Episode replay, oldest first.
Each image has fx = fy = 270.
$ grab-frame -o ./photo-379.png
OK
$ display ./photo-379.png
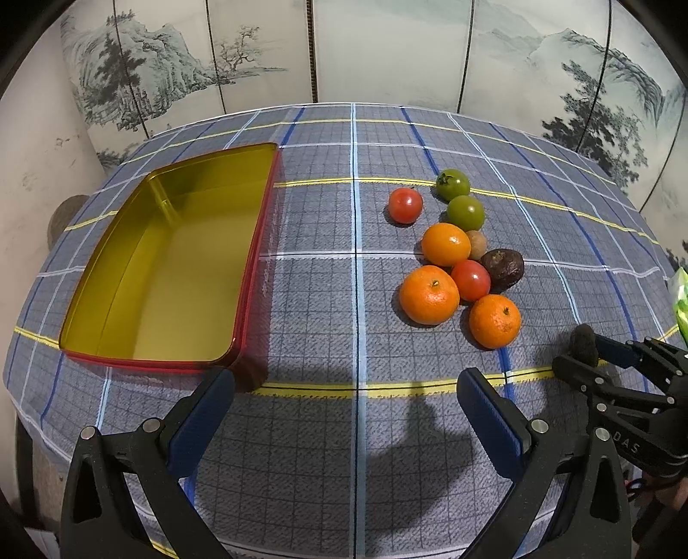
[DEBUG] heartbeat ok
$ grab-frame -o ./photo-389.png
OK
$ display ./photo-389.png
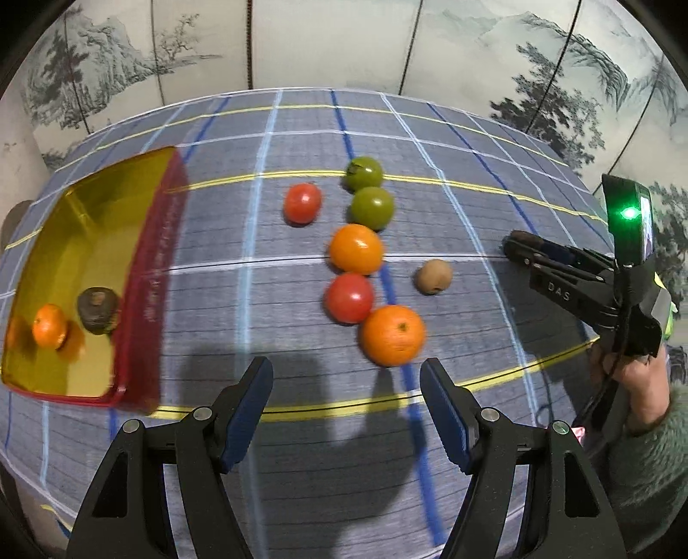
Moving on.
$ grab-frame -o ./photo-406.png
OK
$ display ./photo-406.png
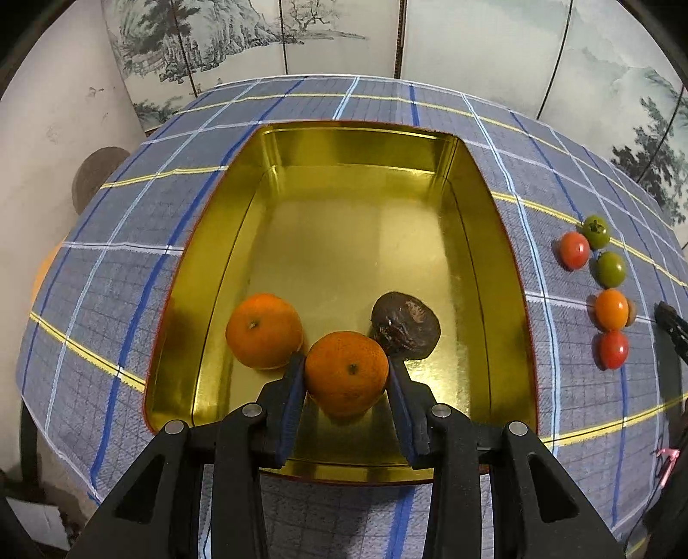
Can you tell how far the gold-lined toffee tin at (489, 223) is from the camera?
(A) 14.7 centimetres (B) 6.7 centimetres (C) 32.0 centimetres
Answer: (A)
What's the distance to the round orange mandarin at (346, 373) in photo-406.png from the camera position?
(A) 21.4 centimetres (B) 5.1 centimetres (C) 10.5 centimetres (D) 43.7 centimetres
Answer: (C)
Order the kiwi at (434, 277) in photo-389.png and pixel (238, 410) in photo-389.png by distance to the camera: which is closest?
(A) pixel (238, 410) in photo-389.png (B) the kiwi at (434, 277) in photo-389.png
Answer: (A)
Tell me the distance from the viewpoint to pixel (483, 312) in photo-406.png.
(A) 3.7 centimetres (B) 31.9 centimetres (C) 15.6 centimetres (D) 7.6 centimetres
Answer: (C)
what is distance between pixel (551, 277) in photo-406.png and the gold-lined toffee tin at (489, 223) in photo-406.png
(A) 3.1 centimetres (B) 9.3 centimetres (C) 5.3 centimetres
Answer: (B)
